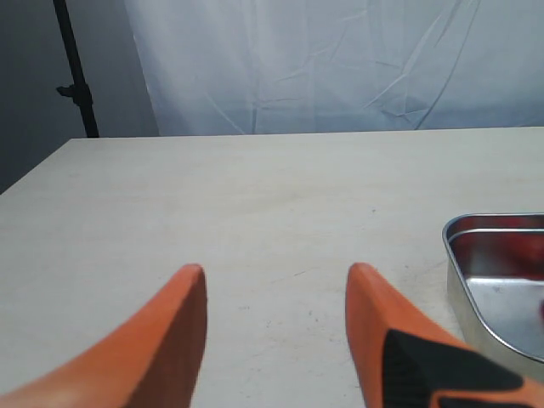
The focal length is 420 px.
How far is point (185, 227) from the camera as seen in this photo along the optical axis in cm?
47.7

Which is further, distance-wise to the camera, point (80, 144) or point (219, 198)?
point (80, 144)

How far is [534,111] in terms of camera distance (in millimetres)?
699

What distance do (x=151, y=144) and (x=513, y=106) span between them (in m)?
0.599

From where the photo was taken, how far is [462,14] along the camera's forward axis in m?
0.638

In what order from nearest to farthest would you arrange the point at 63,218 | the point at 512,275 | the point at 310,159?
the point at 512,275 < the point at 63,218 < the point at 310,159

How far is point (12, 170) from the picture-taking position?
92.3cm

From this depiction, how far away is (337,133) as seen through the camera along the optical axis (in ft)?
2.243

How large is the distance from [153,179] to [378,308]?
52.3 centimetres

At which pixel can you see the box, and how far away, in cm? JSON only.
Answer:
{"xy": [450, 246], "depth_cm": 36.2}

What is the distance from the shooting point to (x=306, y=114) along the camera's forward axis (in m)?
0.744

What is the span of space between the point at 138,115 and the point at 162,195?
307 mm

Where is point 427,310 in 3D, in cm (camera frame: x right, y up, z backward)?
(13.2, -10.6, -35.6)

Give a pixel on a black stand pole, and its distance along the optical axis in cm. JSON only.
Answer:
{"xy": [75, 76], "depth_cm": 73.3}

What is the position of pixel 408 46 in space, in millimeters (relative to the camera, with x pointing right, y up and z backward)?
(218, 220, -668)

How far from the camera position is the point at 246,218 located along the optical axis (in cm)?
48.8

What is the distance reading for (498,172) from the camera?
1.783 feet

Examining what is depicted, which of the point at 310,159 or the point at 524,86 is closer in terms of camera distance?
the point at 310,159

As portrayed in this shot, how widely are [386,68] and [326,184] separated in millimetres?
265
